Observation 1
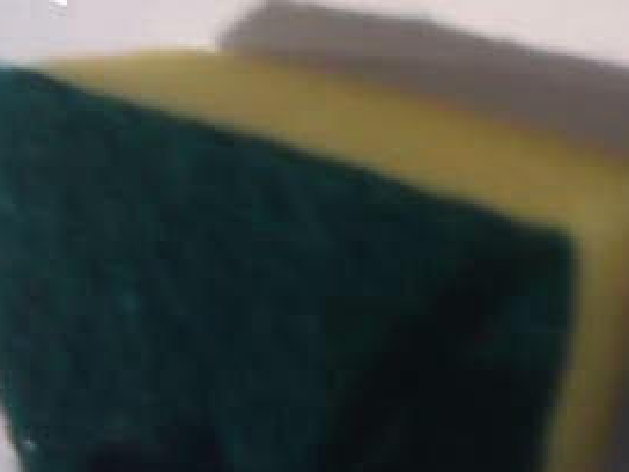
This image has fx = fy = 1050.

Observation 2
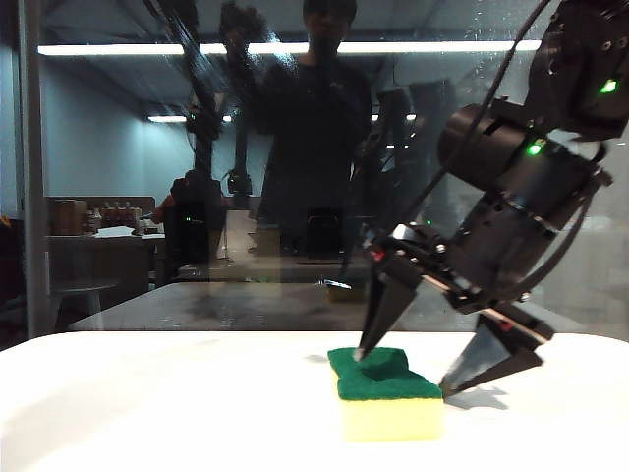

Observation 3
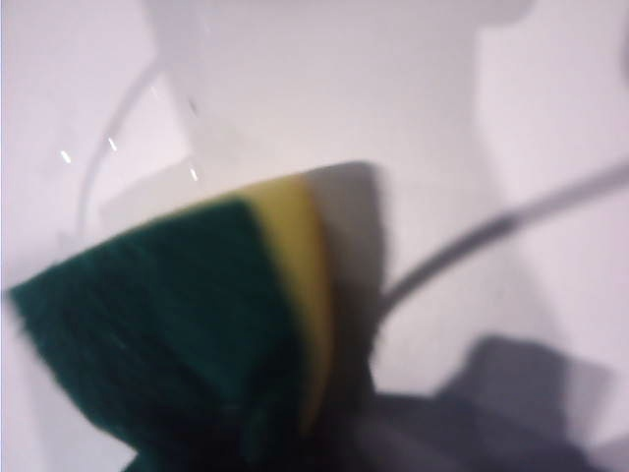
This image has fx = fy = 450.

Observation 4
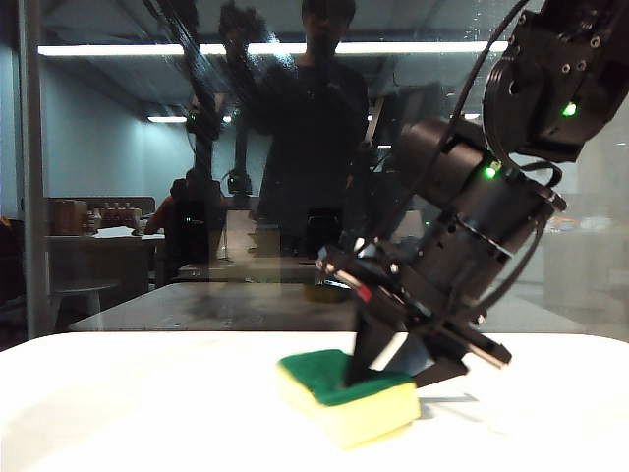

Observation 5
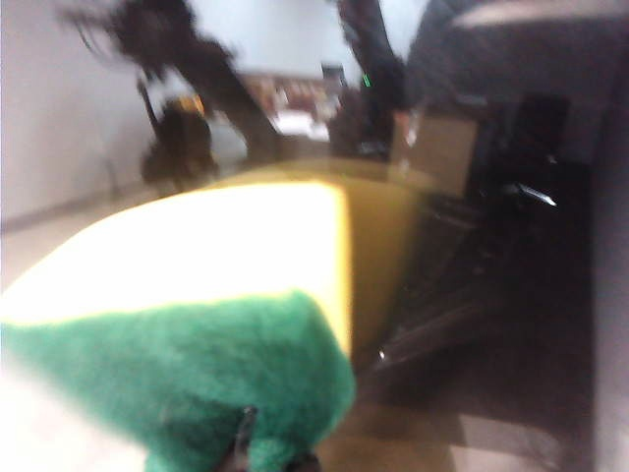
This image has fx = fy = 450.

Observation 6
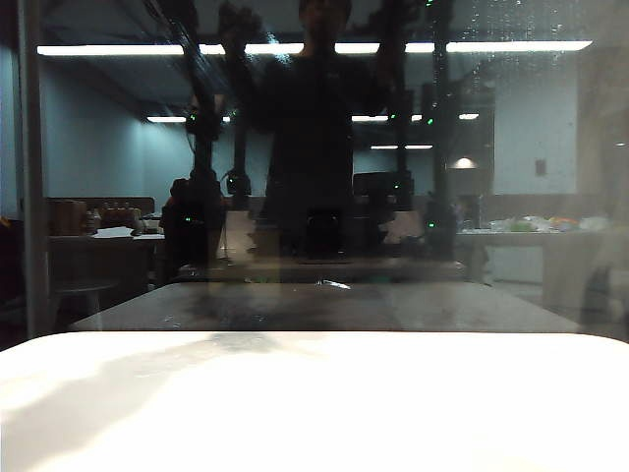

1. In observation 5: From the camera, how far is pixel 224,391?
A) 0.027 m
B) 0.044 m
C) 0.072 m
C)
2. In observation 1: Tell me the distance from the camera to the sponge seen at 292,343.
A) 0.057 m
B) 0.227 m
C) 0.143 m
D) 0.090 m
D)
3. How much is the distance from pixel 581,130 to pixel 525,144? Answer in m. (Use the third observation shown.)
0.008 m
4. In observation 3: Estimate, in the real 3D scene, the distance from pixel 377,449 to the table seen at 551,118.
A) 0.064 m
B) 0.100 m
A)
